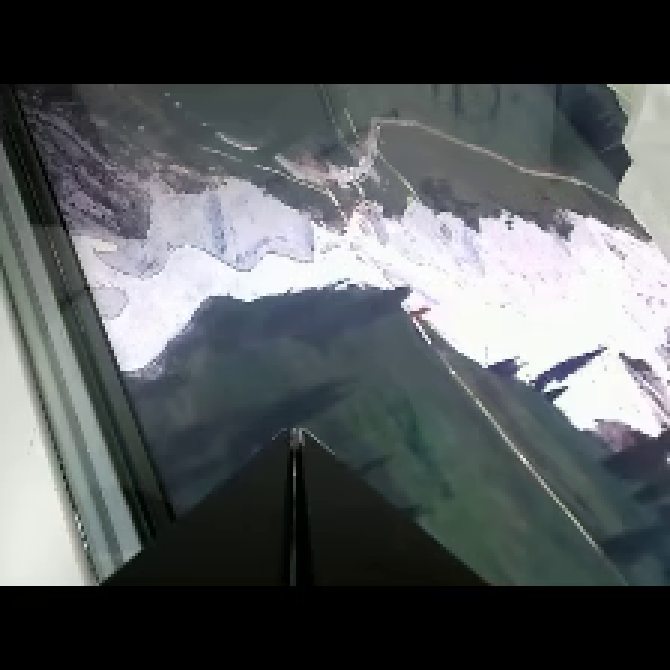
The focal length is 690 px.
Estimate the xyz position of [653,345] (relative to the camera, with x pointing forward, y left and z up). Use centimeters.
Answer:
(46.1, -24.3, 1.7)

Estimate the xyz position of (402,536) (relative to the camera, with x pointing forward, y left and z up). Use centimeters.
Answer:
(14.8, -2.4, -3.6)

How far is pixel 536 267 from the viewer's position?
1.669 ft

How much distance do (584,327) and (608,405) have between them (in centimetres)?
6.0

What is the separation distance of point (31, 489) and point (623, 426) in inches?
16.72

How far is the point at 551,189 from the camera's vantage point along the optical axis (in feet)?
1.76

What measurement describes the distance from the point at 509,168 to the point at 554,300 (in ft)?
0.43

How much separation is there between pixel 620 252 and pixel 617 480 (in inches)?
6.75

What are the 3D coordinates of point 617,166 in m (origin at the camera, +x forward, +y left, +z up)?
(0.531, -0.252, 0.158)

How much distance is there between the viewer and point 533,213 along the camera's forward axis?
0.53 meters

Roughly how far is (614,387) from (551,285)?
0.09 meters

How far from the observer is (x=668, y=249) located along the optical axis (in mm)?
488

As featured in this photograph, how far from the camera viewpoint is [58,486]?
1.715ft

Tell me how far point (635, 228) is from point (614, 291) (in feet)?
0.18

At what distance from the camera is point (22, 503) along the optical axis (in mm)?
521

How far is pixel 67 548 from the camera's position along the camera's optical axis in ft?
1.64

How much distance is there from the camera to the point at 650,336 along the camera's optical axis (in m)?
0.46

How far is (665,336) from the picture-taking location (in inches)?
18.17
